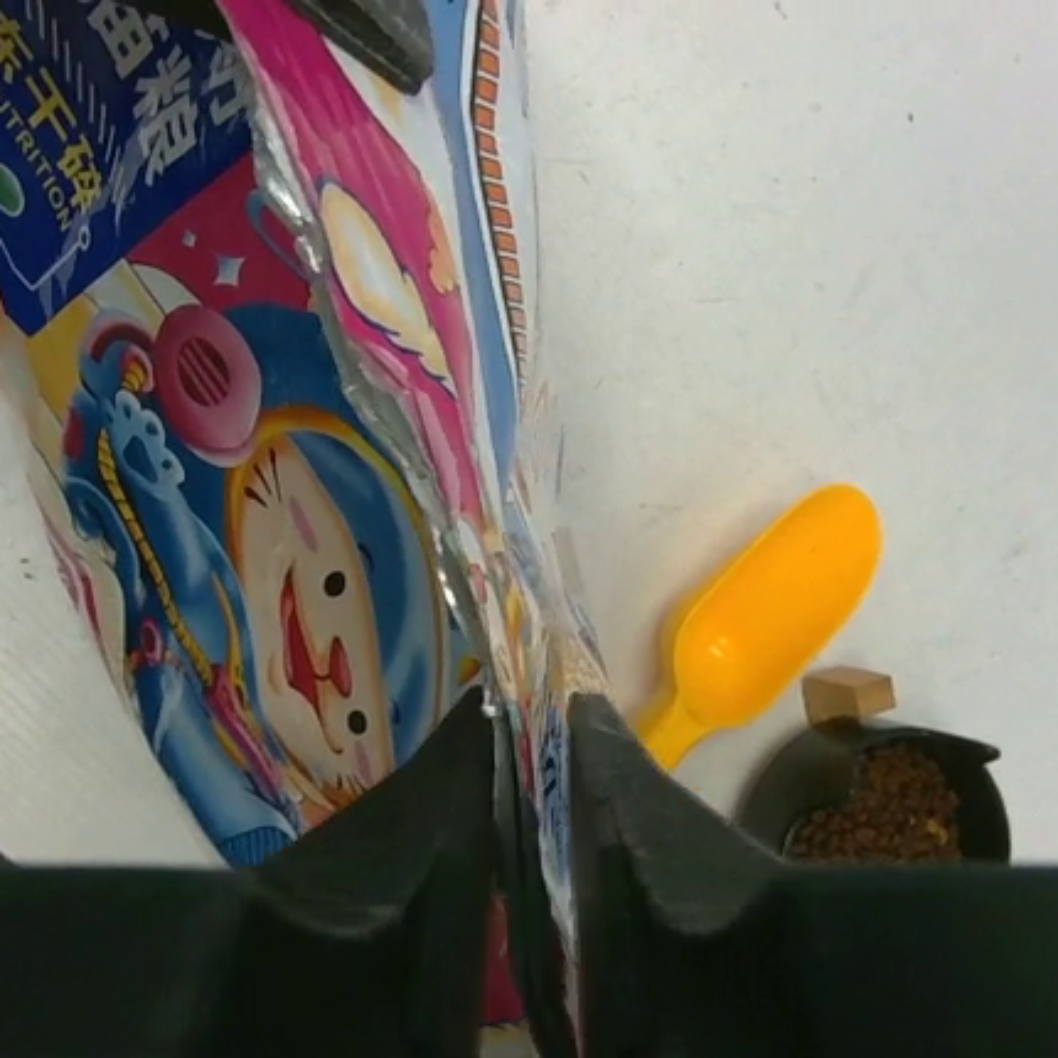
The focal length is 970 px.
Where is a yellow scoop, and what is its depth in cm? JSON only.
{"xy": [746, 633], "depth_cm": 42.1}
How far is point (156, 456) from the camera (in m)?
0.214
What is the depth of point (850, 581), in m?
0.427
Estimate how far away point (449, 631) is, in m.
0.167
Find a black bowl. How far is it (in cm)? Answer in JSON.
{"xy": [813, 773], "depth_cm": 43.1}
